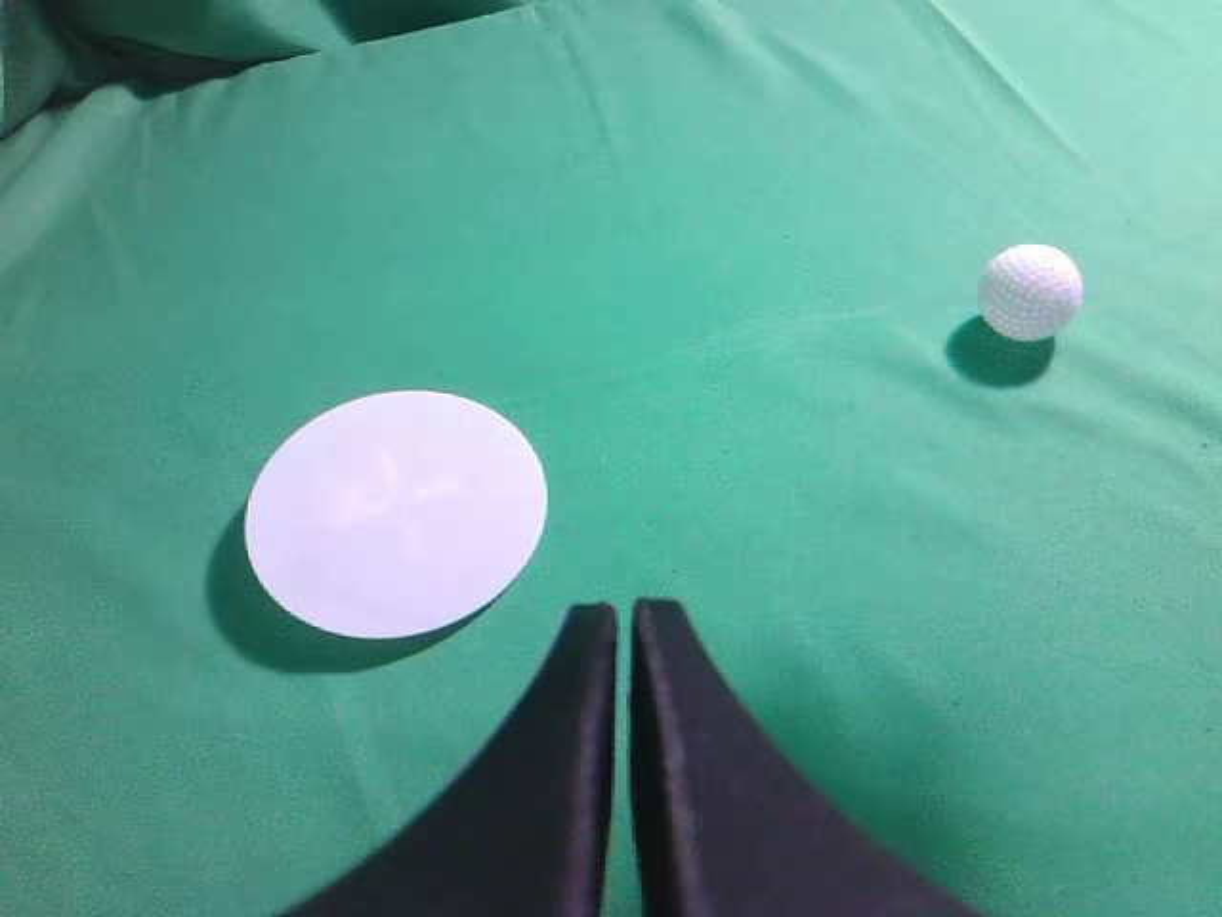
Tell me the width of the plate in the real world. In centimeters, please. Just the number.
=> 11.9
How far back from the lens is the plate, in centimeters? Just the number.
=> 37.8
